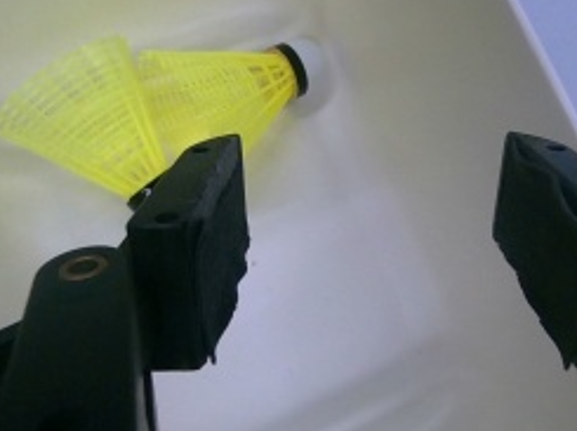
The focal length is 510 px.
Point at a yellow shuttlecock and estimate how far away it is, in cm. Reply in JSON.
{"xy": [74, 116], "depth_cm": 19.5}
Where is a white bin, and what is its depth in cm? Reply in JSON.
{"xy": [387, 375], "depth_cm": 23.6}
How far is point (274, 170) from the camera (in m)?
0.25
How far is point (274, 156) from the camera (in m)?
0.25
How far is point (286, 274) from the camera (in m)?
0.24
